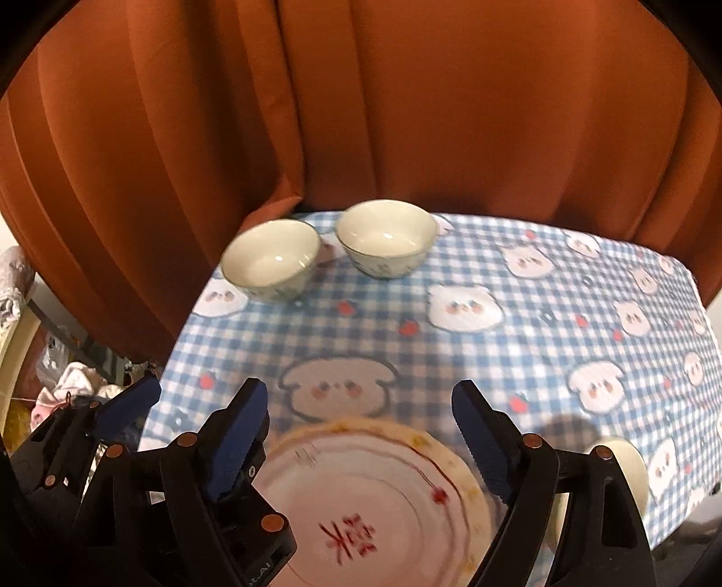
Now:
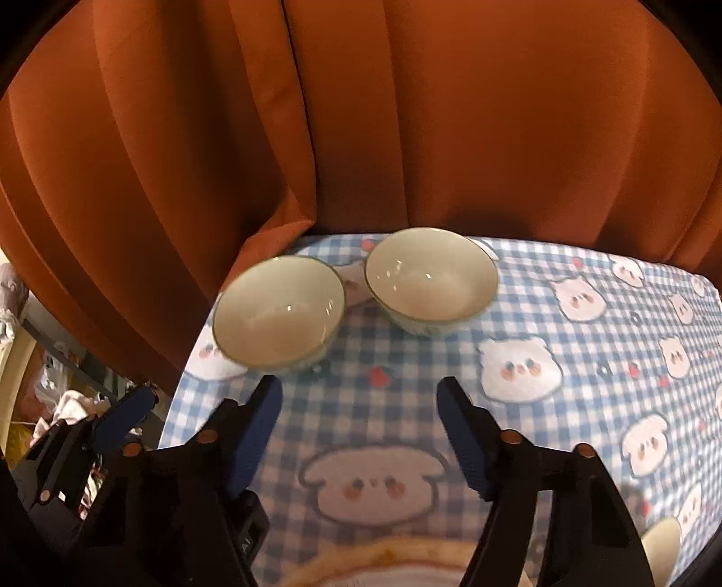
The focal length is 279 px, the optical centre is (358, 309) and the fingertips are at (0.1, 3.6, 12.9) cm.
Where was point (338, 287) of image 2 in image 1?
[315, 237]
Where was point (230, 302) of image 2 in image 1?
[235, 253]
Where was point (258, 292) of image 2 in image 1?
[256, 245]
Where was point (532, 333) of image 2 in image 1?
[477, 283]
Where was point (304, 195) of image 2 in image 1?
[295, 178]
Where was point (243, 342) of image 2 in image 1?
[245, 279]
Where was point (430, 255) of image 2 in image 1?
[386, 219]
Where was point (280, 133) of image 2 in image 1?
[278, 131]
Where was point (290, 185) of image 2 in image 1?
[285, 171]
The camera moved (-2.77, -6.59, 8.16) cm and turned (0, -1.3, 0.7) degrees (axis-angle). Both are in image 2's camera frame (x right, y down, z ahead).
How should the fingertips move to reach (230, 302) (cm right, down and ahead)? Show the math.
In image 1: (235, 253)
Lens distortion: too large to triangulate
Depth by eye ~ 25.2 cm
Right of the camera ~ -12.5 cm
Down from the camera ~ -0.7 cm
Offset = (right, down, depth) - fingertips = (-12.5, -0.7, 25.2) - (0.1, 3.6, 12.9) = (-12.6, -4.3, 12.3) cm
If I closed now, would that point be between the fingertips? no
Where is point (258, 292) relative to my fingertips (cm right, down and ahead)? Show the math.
In image 1: (256, 245)
Lens distortion: too large to triangulate
Depth by eye ~ 27.1 cm
Right of the camera ~ -10.2 cm
Down from the camera ~ -1.8 cm
Offset = (right, down, depth) - fingertips = (-10.2, -1.8, 27.1) - (0.1, 3.6, 12.9) = (-10.3, -5.4, 14.2) cm
If I closed now, would that point be between the fingertips? no
